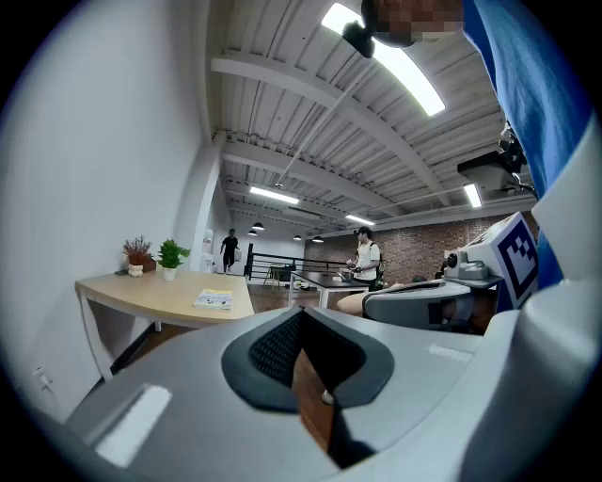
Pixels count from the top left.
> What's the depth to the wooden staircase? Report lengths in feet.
This image doesn't seem to have a wooden staircase in it.
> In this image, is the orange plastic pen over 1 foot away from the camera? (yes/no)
I can't tell, because I don't see any orange plastic pen.
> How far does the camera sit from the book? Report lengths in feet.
2.2 feet
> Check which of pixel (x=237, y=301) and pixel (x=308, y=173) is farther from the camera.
pixel (x=308, y=173)
